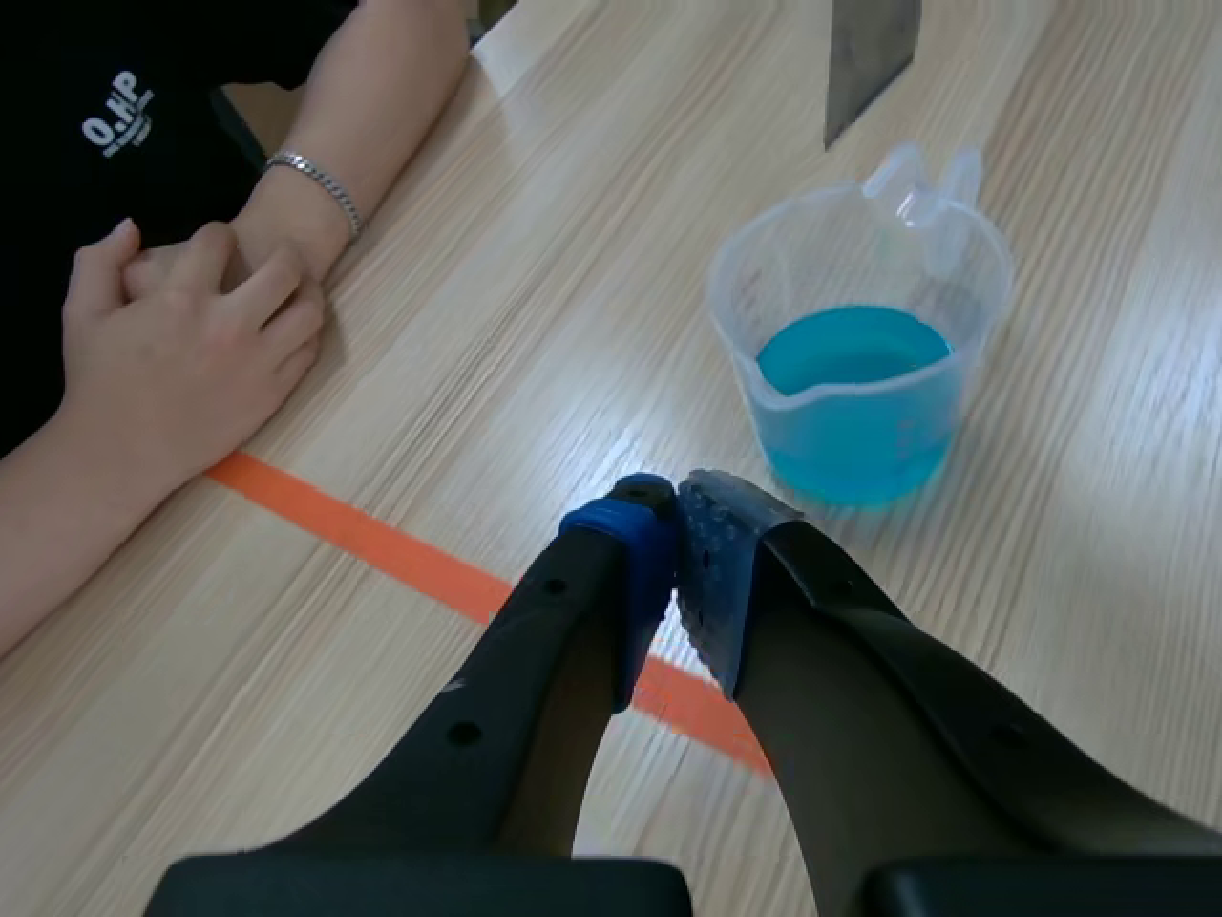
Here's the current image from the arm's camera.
| the blue-liquid cup width, estimated | 86 mm |
| camera-to-blue liquid distance | 250 mm |
| the blue-liquid cup observed depth | 297 mm |
